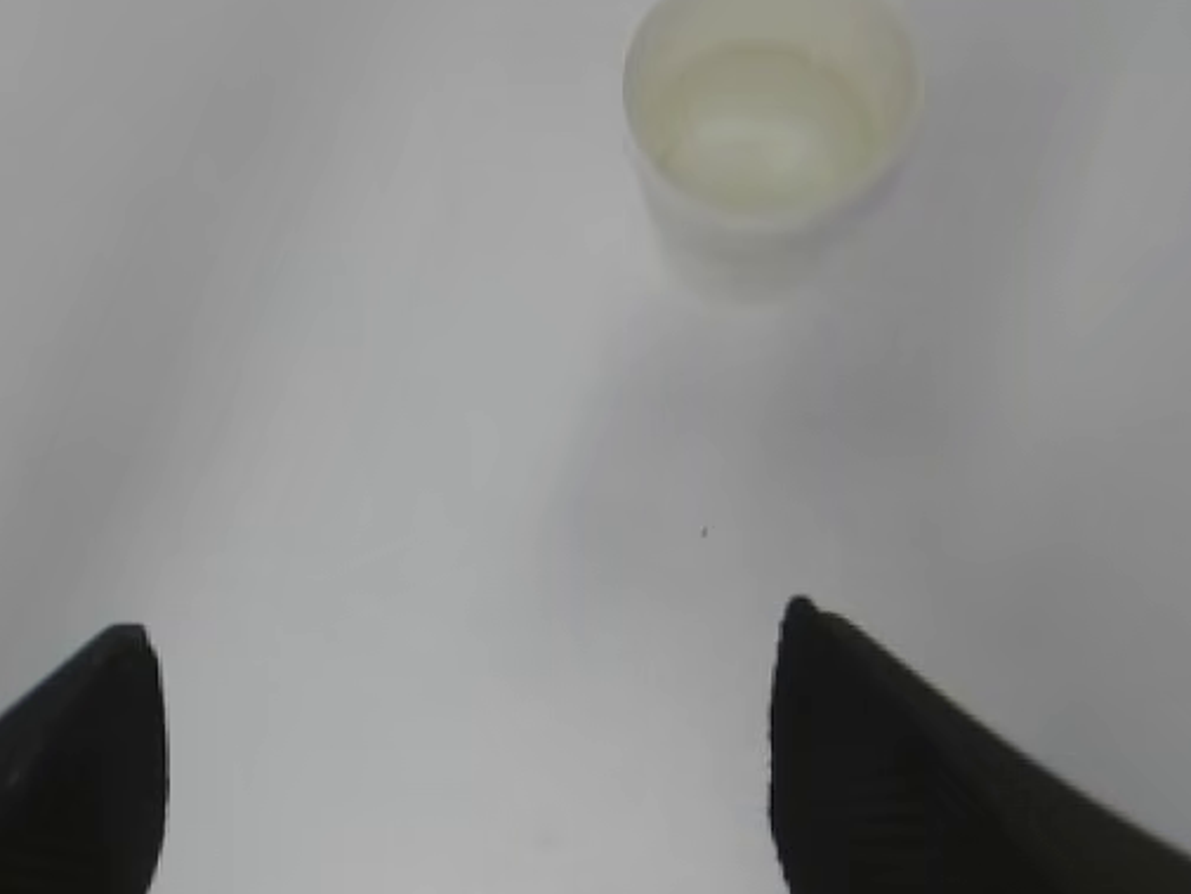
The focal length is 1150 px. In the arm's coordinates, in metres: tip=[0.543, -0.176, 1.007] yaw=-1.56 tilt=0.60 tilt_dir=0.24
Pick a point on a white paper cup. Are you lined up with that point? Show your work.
White paper cup: at (772, 81)
Going straight down, the gripper lands at: (573, 649)
Gap right in the picture ≈ 0.061 m
Gap up in the picture ≈ 0.158 m
Picture right, in the arm's axes = (cos(yaw), sin(yaw)) = (cos(-1.56), sin(-1.56)) = (0.011, -1.000)
Picture up, in the arm's axes = (-sin(yaw), cos(yaw)) = (1.000, 0.011)
Move = gap right * picture right + gap up * picture up = 0.061 * (0.011, -1.000) + 0.158 * (1.000, 0.011) = (0.159, -0.059) m
New position = tip + move = (0.543, -0.176) + (0.159, -0.059) = (0.702, -0.235) m
Distance to move = sqrt(0.159^2 + (-0.059)^2) = 0.170 m
Lined up (within 0.02 m)? 0.170 >= 0.02, so no
